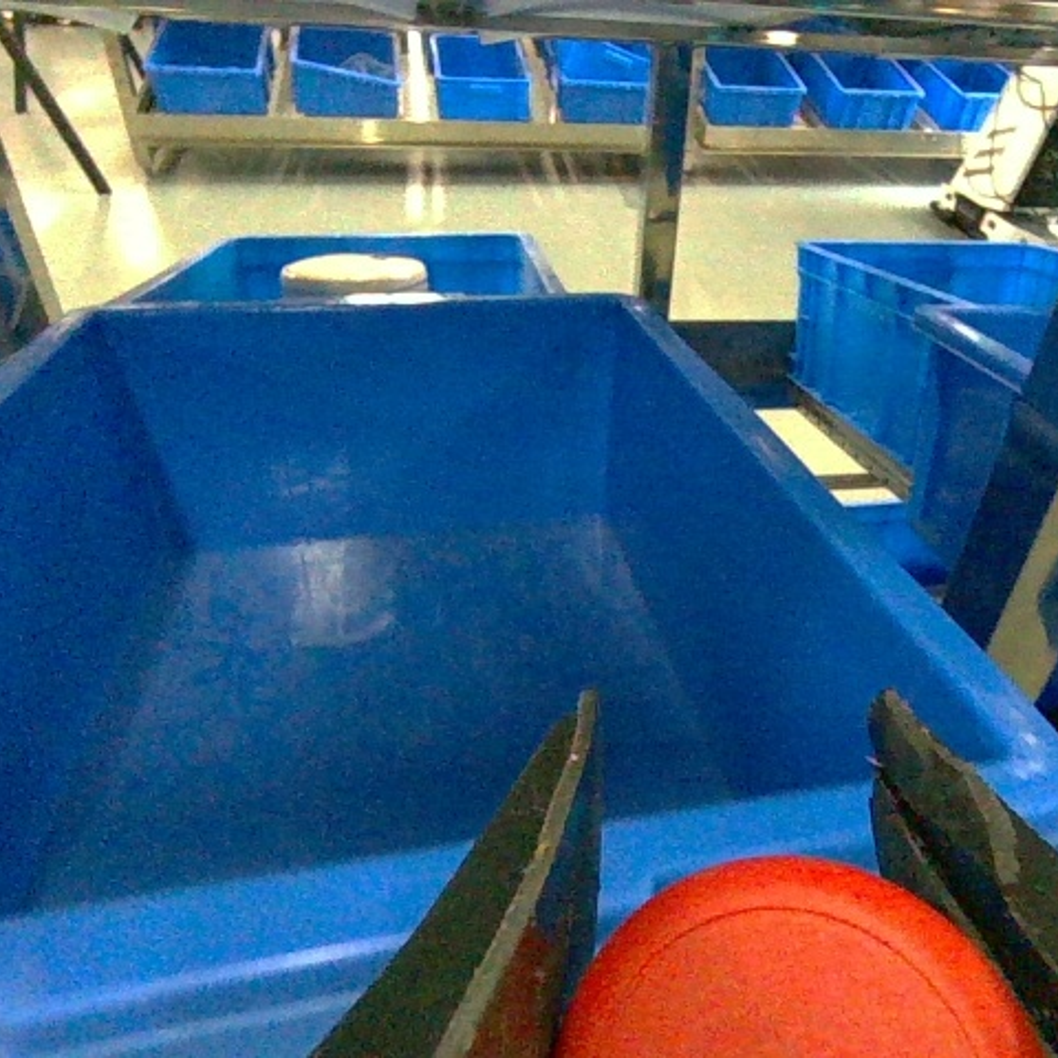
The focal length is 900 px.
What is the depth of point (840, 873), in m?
0.074
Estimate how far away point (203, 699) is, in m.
0.493
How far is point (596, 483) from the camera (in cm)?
65.6
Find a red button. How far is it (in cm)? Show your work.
Pixel: (799, 970)
Edges: (596, 956), (988, 956)
Size in the image = 988 − 596 = 392 px
Physical size ≈ 3.1 cm
Depth = focal length × physical size / size in the image = 900 × 3.1 / 392 = 7.1 cm
